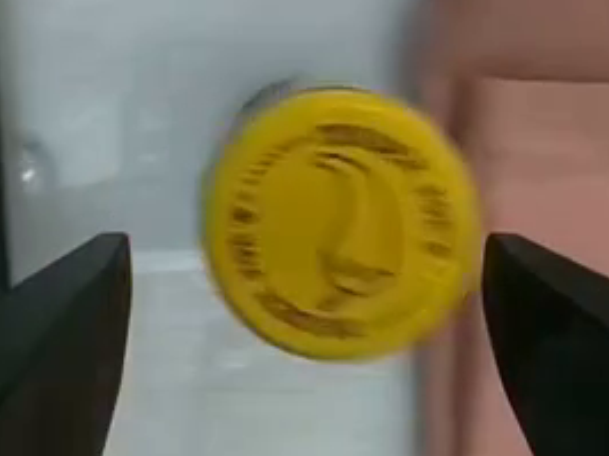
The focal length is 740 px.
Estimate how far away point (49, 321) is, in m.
0.074
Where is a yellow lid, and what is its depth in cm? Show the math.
Position in the image: (335, 221)
Edge pixels: (202, 224), (481, 224)
Size in the image = 481 - 202 = 279 px
Real size ≈ 4.8 cm
Depth = focal length · real size / size in the image = 740 · 4.8 / 279 = 12.7 cm
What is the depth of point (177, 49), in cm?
22.5
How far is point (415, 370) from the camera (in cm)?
23.3
